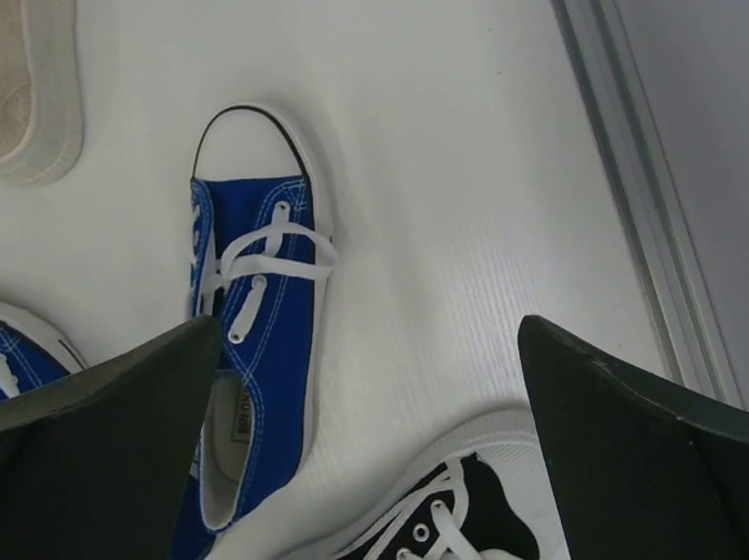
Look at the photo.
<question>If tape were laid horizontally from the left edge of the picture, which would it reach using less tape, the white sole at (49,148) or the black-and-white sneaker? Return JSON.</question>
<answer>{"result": "the white sole"}</answer>
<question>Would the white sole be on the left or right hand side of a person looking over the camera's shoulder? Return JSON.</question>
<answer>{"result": "left"}</answer>
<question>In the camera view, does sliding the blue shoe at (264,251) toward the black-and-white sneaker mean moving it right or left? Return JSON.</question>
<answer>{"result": "right"}</answer>
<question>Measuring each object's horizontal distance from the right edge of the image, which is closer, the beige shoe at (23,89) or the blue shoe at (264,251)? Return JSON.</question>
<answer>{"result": "the blue shoe"}</answer>
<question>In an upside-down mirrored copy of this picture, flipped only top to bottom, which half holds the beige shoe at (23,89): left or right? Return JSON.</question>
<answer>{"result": "left"}</answer>
